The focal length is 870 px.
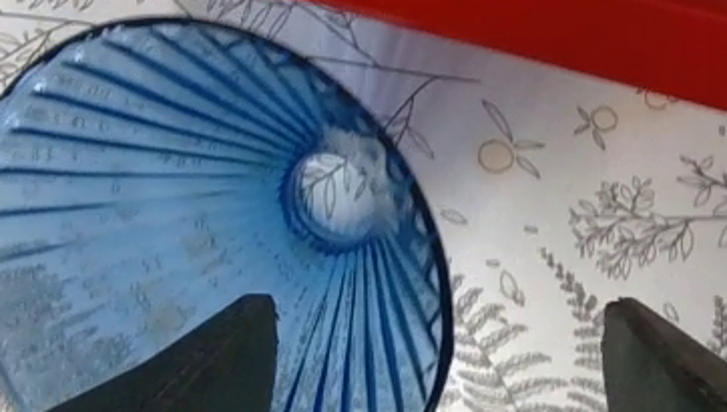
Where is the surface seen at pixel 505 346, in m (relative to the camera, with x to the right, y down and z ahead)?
(0.037, 0.036, 0.222)

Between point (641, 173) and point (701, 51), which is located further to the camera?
point (641, 173)

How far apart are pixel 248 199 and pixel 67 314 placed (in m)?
0.047

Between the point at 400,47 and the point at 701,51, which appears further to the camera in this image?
the point at 400,47

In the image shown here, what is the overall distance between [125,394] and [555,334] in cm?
14.0

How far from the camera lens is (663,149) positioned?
0.196 meters

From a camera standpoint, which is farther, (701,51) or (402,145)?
(402,145)

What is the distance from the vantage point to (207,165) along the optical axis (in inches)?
7.40

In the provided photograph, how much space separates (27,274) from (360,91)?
0.090 metres

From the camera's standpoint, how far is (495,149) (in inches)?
8.28

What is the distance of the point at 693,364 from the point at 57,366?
0.122 m

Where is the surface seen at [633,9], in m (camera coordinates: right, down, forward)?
(0.038, -0.027, 0.118)

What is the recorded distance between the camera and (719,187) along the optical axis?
19.4 centimetres

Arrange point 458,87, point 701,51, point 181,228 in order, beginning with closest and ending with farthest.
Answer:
point 701,51, point 181,228, point 458,87

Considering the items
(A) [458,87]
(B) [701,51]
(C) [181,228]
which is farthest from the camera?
(A) [458,87]

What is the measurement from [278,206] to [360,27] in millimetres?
48

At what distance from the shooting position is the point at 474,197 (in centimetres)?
21.5

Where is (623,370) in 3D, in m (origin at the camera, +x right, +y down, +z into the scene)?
(0.038, 0.024, 0.125)

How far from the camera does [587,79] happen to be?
198 millimetres

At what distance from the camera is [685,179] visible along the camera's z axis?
196 mm

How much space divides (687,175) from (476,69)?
0.182ft

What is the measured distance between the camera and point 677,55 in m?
0.118

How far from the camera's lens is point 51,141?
0.163m
